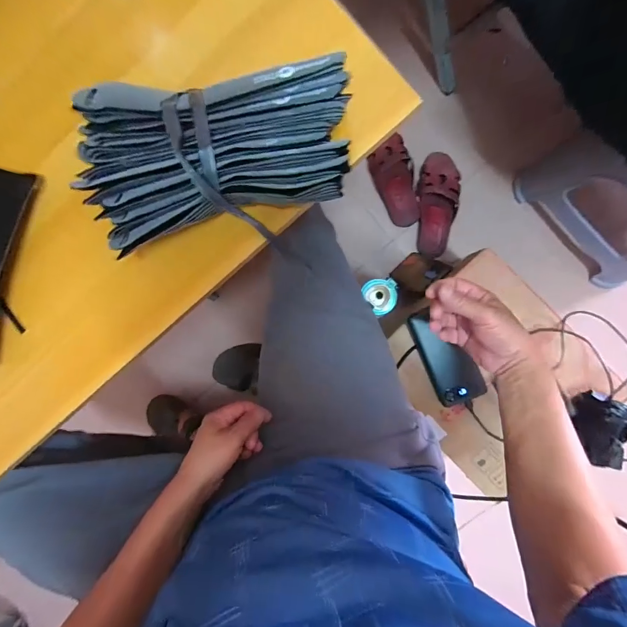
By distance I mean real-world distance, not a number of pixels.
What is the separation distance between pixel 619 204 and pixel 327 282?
0.572m

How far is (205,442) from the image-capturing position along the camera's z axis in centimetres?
43.6

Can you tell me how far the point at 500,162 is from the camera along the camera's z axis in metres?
0.771

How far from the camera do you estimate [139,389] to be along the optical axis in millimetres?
825

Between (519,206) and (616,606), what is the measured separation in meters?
0.716

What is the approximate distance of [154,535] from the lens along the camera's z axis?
1.251ft

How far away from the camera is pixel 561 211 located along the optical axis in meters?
0.724

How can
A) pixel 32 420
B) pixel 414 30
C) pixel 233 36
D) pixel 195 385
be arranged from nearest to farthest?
pixel 233 36 → pixel 32 420 → pixel 414 30 → pixel 195 385

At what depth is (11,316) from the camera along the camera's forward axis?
38.1 centimetres

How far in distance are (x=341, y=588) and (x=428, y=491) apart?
0.221 m

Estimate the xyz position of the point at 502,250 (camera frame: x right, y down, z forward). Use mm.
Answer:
(416, -140, 814)

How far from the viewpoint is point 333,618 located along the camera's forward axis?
0.744 feet

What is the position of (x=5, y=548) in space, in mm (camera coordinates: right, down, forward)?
(-359, 275, 431)

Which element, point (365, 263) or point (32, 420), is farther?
point (365, 263)

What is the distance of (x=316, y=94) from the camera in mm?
270

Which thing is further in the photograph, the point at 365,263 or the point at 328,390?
the point at 365,263

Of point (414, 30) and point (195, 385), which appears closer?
point (414, 30)

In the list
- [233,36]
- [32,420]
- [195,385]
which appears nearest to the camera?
[233,36]

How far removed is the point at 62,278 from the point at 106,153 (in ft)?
0.495

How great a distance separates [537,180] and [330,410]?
0.628 metres

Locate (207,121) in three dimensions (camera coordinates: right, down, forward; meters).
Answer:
(-0.078, -0.142, 0.273)

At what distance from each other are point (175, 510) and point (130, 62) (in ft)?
1.506

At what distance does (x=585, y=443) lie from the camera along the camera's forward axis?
549mm
